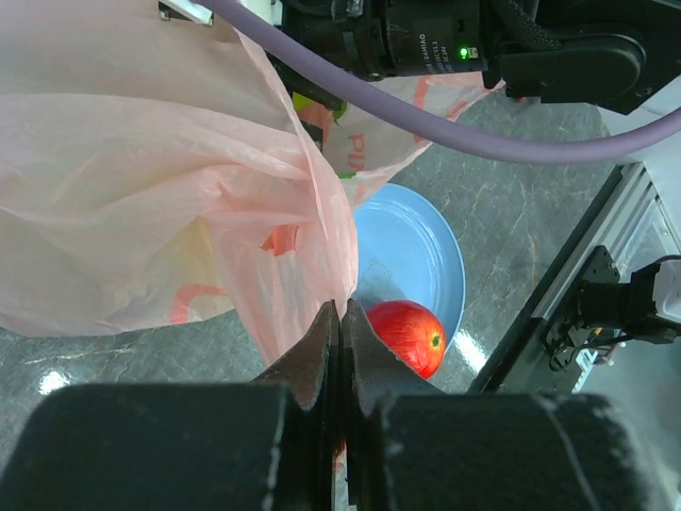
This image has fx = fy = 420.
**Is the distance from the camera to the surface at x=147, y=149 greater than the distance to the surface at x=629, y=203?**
nope

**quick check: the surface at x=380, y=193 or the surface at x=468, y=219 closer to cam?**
the surface at x=380, y=193

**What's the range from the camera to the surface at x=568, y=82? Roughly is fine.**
around 7 inches

